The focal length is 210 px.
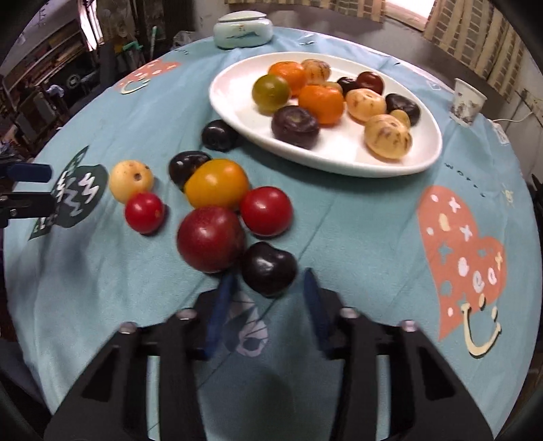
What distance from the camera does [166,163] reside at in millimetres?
170

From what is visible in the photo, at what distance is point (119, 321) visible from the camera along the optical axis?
105 millimetres

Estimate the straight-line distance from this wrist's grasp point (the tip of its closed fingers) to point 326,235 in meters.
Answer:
0.046

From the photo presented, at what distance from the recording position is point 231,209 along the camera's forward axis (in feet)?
0.422

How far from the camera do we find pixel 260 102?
0.175m

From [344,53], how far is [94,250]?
54.6 centimetres

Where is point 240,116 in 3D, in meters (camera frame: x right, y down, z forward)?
(-0.028, -0.102, 0.184)

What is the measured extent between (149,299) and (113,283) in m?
0.037

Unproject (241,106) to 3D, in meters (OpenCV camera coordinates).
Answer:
(-0.029, -0.121, 0.194)

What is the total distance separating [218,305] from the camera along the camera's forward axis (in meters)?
0.084

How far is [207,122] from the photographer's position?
0.192m

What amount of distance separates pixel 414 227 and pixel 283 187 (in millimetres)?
109

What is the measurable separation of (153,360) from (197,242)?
8.7cm

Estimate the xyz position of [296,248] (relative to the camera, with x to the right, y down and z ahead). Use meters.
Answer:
(0.017, 0.017, 0.132)

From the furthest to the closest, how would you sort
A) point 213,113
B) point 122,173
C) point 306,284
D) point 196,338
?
point 213,113
point 122,173
point 306,284
point 196,338

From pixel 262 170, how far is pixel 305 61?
17.7 centimetres

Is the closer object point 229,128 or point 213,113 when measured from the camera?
point 229,128

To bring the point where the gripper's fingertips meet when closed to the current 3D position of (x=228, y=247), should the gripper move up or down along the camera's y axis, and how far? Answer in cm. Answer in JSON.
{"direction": "up", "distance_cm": 2.4}

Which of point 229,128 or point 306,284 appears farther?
point 229,128

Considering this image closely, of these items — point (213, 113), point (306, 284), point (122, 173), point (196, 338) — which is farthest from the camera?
point (213, 113)

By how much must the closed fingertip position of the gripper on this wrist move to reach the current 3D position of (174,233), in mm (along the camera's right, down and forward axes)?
(-69, -28, 9)

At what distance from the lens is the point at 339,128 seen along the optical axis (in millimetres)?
181

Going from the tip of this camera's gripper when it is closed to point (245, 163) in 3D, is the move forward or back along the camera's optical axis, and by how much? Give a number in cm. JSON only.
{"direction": "forward", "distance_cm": 3.5}

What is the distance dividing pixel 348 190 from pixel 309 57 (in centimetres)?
24.0

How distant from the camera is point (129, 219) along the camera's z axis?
0.125m

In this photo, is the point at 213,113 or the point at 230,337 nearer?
the point at 230,337

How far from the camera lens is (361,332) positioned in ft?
0.205
